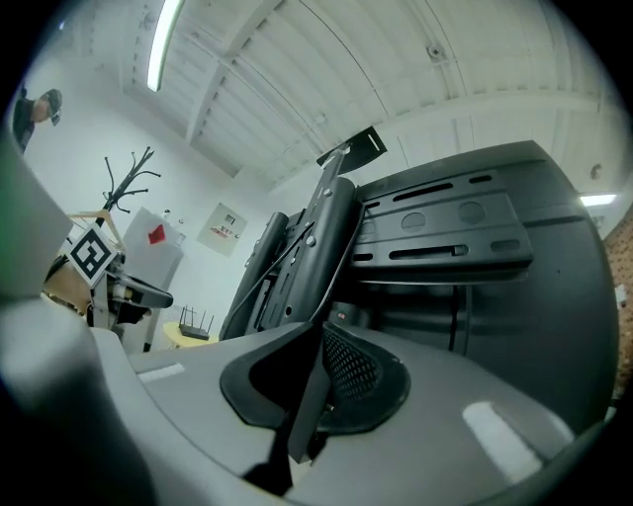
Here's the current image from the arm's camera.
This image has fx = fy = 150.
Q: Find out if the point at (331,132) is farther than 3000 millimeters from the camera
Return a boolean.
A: False
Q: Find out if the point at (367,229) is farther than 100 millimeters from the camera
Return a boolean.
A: True
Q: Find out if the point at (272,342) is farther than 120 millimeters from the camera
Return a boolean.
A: False
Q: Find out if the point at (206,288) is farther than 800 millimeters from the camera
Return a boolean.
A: True
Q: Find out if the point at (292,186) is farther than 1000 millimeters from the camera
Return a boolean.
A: True
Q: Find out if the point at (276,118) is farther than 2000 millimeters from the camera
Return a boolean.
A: False
